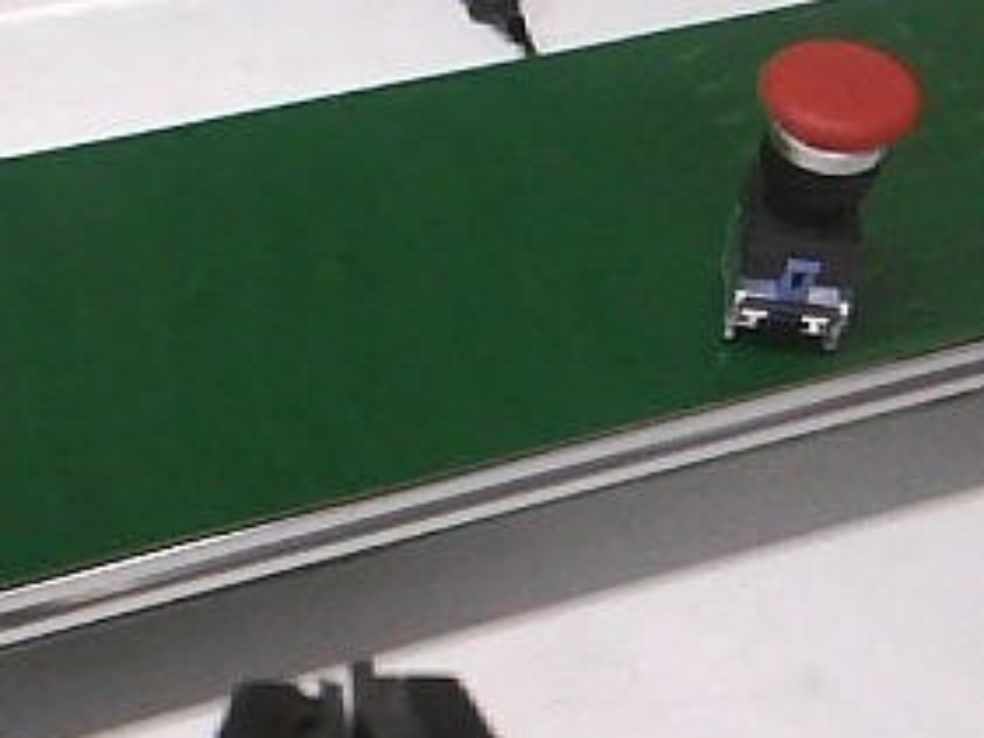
1. Width across the red button @ column 838, row 92, please. I need it in cm. Roughly is fine. Leave out the unit.
4
2. distance from camera to the red button @ column 838, row 92, in cm? Roughly is fine. Leave out the unit.
43
